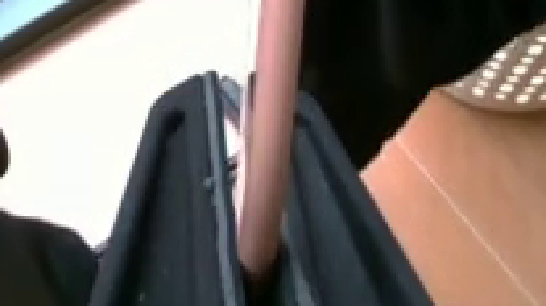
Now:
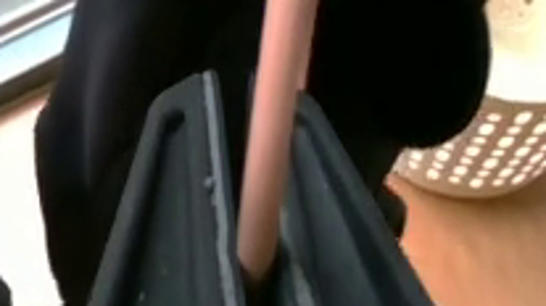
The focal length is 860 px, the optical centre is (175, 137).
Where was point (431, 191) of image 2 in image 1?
[477, 107]
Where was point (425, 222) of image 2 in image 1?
[471, 139]
